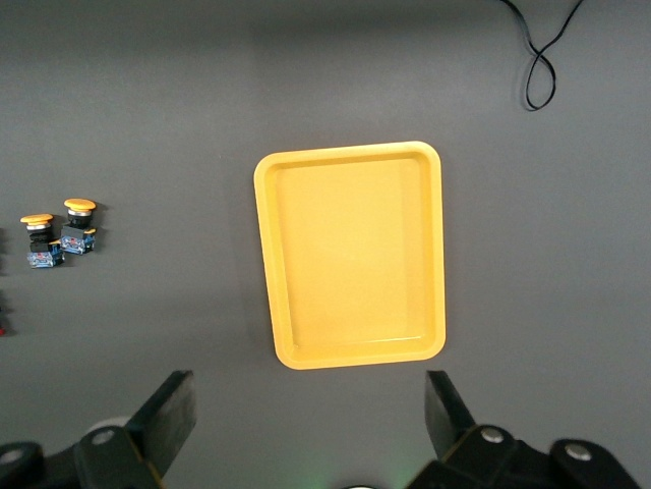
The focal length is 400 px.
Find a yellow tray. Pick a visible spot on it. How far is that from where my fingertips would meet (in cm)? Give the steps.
Where the fingertips would meet: at (302, 389), depth ≈ 16.4 cm
Yellow tray: at (351, 216), depth ≈ 59.6 cm
Ahead = object depth - fingertip depth = 59.6 - 16.4 = 43.2 cm
Right of the fingertips ≈ 4.6 cm
Down from the fingertips ≈ -10.4 cm
Straight-line distance = √(ahead² + right² + down²) = √(43.2² + 4.6² + (-10.4)²) = 44.7 cm
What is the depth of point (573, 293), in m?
0.62
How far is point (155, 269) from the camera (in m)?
0.62
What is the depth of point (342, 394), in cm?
66.3
